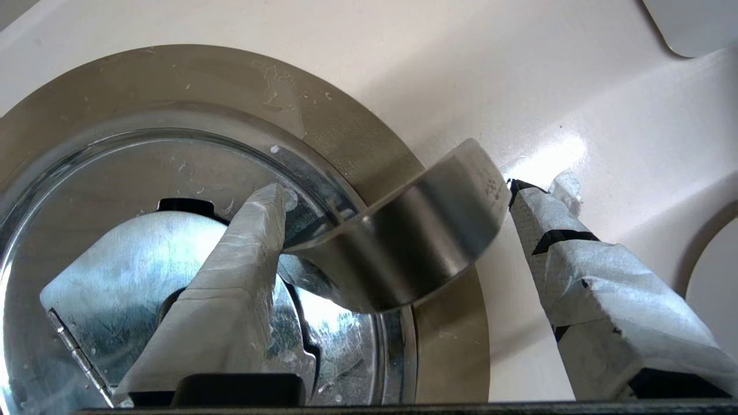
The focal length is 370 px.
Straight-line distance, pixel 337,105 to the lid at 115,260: 13.9 centimetres.
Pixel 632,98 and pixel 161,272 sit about 23.2 centimetres from each other.
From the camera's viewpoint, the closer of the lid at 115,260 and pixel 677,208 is pixel 677,208.
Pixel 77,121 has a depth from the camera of 18.9 centimetres.
